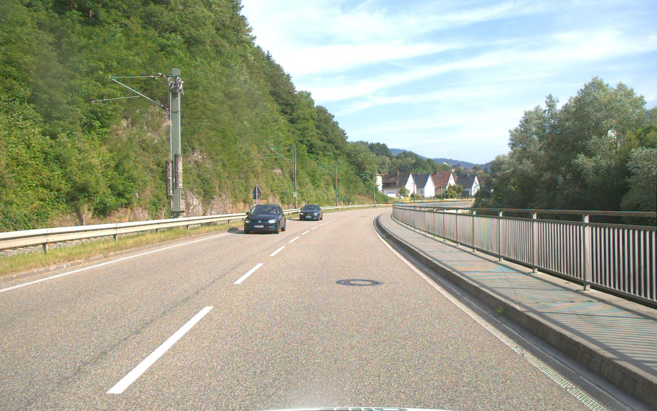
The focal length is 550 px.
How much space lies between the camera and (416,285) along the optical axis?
10725 mm

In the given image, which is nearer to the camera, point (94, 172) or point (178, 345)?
point (178, 345)

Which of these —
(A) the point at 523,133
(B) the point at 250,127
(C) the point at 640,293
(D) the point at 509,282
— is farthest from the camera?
(B) the point at 250,127

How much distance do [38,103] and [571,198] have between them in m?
42.4

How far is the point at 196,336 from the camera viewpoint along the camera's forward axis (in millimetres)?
6386

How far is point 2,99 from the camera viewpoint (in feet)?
89.4

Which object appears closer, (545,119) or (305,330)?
(305,330)

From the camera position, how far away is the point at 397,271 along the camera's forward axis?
514 inches

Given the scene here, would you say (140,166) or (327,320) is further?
(140,166)

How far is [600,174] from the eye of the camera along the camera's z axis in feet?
159

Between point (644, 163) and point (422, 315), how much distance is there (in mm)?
30045

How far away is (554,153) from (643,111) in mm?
9093

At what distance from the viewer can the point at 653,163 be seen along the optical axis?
108 feet

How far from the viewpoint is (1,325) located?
675 centimetres

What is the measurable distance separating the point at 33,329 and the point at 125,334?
1.22m

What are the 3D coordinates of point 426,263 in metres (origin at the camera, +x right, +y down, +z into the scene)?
(2.46, 1.55, 14.69)

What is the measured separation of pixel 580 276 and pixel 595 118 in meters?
49.0

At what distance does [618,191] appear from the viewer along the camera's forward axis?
4694 cm

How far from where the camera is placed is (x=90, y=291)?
9.40 metres

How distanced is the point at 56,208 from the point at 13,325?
25158mm

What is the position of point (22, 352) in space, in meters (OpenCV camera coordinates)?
(-3.13, 1.44, 5.56)

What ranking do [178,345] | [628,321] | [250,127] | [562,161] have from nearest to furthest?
[178,345]
[628,321]
[562,161]
[250,127]

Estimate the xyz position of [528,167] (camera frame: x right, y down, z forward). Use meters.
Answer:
(21.70, -3.64, 61.46)
